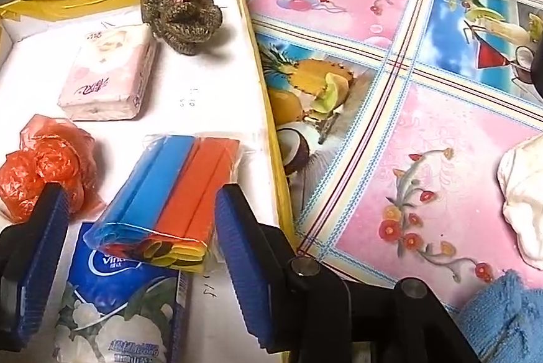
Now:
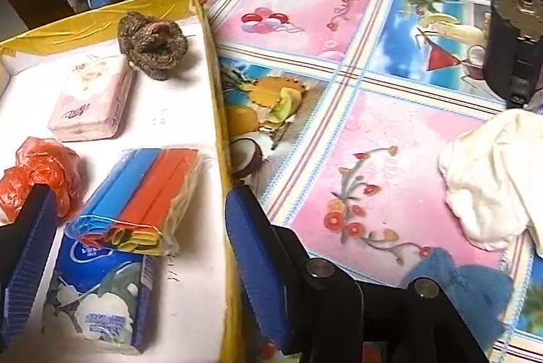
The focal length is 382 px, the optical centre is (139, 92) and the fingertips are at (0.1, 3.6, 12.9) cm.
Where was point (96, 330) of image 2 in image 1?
[122, 360]
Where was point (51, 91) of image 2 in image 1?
[61, 61]
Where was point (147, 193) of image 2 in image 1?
[186, 195]
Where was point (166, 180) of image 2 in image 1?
[208, 178]
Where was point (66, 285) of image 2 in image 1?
[84, 303]
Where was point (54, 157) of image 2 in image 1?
[67, 141]
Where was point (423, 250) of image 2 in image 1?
[479, 267]
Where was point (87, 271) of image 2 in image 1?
[110, 286]
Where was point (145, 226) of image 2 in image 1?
[189, 240]
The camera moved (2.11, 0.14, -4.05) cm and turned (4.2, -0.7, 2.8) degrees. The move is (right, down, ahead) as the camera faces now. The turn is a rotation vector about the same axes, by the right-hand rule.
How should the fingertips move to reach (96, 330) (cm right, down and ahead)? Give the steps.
Match in image 1: (122, 360)
Lens distortion: too large to triangulate
Depth by eye ~ 15.8 cm
Right of the camera ~ -2.1 cm
Down from the camera ~ 11.5 cm
From the fingertips = (right, down, depth) - fingertips = (-2.1, 11.5, 15.8) - (0.1, 3.6, 12.9) = (-2.2, 7.9, 2.9) cm
Would closing now pinch that exact spot? no
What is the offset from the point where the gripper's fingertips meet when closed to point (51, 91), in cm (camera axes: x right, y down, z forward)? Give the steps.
Match in image 1: (61, 61)
Lens distortion: too large to triangulate
Depth by eye ~ 37.2 cm
Right of the camera = (x - centre x) * depth / focal length = (51 - 139) * 37.2 / 382 = -8.6 cm
Down from the camera = (y - centre y) * depth / focal length = (91 - 92) * 37.2 / 382 = -0.1 cm
From the fingertips = (right, down, depth) - fingertips = (-8.6, -0.1, 37.2) - (0.1, 3.6, 12.9) = (-8.7, -3.7, 24.3) cm
Would closing now pinch that exact spot? no
